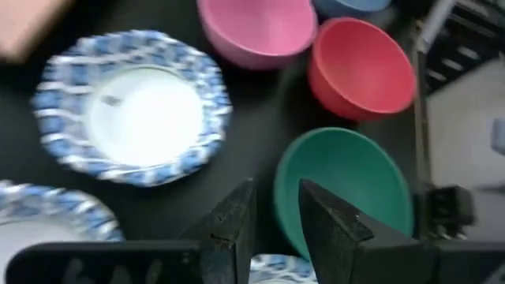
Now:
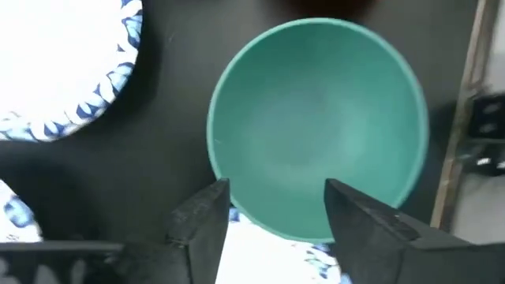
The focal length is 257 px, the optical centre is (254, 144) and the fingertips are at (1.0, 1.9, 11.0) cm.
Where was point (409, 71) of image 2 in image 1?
[394, 165]
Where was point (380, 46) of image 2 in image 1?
[375, 148]
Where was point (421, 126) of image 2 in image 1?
[406, 204]
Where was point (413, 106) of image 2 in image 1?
[399, 191]
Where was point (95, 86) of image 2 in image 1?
[191, 153]
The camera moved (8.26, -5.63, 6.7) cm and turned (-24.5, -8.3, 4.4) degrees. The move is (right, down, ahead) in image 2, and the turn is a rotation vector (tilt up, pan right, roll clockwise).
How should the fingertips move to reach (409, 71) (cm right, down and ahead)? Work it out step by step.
Same point in image 1: (394, 165)
Lens distortion: small
Corrected for the turn = (394, 165) rotated by (24.5, 8.3, -4.4) degrees = (457, 33)
Shift in x = 457 − 409 = 48 px
Pixels from centre = 457 − 254 = 203 px
Depth = (focal length × move right − pixels from centre × move ahead) ÷ shift = (257 × 8.26 − 203 × 6.7) ÷ 48 = (2122.82 − 1360.1) ÷ 48 = 762.72 ÷ 48 = 15.9 cm
Right of the camera = (x − centre x) × depth ÷ focal length = (409 − 254) × 15.9 ÷ 257 = 9.6 cm
Down from the camera = (y − centre y) × depth ÷ focal length = (71 − 144) × 15.9 ÷ 257 = -4.5 cm
Offset = (right, down, depth) − fingertips = (9.6, -4.5, 15.9) − (1.0, 1.9, 11.0) = (8.6, -6.4, 4.9) cm
Between the fingers? no
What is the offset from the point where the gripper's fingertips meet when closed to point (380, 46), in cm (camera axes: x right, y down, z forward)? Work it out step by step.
Same point in image 1: (375, 148)
Lens distortion: small
Corrected for the turn = (375, 148) rotated by (24.5, 8.3, -4.4) degrees = (436, 13)
Shift in x = 436 − 380 = 56 px
Pixels from centre = 436 − 254 = 182 px
Depth = (focal length × move right − pixels from centre × move ahead) ÷ shift = (257 × 8.26 − 182 × 6.7) ÷ 56 = (2122.82 − 1219.4) ÷ 56 = 903.42 ÷ 56 = 16.1 cm
Right of the camera = (x − centre x) × depth ÷ focal length = (380 − 254) × 16.1 ÷ 257 = 7.9 cm
Down from the camera = (y − centre y) × depth ÷ focal length = (46 − 144) × 16.1 ÷ 257 = -6.1 cm
Offset = (right, down, depth) − fingertips = (7.9, -6.1, 16.1) − (1.0, 1.9, 11.0) = (6.9, -8.0, 5.1) cm
Between the fingers? no
